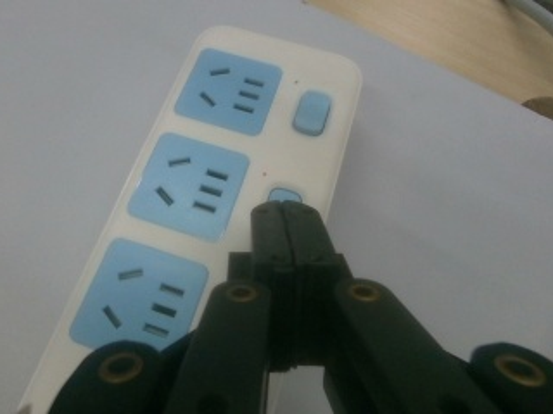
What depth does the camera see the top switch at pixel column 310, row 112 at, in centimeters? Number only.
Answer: 14.4
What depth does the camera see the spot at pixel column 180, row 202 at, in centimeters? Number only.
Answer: 12.7
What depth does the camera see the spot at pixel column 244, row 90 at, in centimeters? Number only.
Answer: 14.5
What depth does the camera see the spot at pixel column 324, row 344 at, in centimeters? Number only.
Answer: 7.9
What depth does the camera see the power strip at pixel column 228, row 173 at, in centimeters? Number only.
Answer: 13.3
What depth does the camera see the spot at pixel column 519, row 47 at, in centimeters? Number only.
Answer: 23.8
